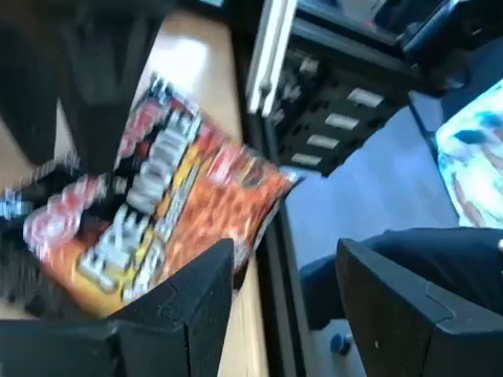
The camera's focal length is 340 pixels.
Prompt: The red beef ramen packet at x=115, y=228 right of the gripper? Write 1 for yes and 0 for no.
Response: 0

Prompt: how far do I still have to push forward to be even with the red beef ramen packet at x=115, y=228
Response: 4.3 centimeters

